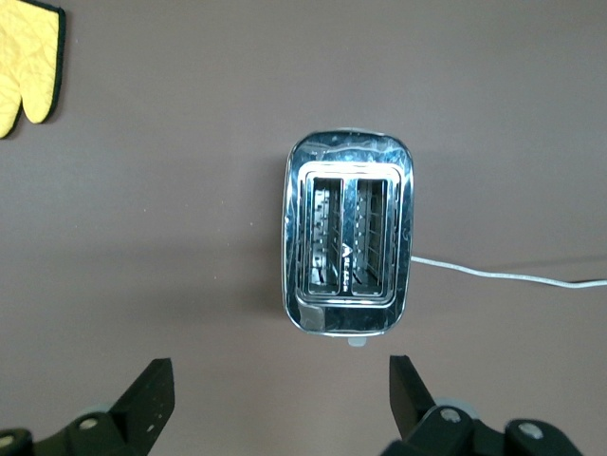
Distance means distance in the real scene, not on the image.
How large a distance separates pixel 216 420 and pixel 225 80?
22.94 inches

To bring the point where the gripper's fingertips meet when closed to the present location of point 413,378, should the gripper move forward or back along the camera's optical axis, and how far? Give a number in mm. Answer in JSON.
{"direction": "back", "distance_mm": 38}

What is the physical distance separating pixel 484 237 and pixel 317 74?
389 mm

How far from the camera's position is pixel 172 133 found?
601 millimetres

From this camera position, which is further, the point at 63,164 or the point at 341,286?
the point at 63,164

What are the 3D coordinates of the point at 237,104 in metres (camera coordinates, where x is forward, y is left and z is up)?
(0.598, 0.111, 0.203)

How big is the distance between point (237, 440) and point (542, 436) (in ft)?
2.193

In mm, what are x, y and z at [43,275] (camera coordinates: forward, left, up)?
(616, 445, -79)

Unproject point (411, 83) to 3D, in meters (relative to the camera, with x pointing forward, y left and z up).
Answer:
(0.596, -0.172, 0.238)

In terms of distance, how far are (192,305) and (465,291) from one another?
467mm

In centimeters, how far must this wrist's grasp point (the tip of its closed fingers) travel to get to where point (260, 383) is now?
52.4

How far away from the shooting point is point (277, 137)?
603 mm

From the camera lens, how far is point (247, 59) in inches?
23.32

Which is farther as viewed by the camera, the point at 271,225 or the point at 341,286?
the point at 271,225

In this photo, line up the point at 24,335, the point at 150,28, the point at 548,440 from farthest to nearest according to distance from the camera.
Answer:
1. the point at 24,335
2. the point at 150,28
3. the point at 548,440

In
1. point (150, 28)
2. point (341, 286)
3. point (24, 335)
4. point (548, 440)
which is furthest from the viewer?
point (24, 335)

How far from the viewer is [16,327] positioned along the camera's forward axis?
62.5cm

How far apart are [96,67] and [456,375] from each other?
0.799m

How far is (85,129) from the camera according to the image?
599 mm

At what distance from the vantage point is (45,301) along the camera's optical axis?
62.1cm

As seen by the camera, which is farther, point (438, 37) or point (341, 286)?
point (438, 37)

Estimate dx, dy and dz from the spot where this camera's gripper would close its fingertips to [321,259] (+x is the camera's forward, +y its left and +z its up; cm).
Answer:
(37.3, -3.4, 1.6)

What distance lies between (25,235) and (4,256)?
0.051 meters

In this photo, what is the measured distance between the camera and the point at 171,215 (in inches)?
24.06

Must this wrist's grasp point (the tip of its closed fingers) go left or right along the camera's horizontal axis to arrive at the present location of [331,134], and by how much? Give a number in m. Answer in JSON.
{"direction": "right", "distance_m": 0.041}

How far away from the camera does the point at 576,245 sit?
619 mm

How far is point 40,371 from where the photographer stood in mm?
633
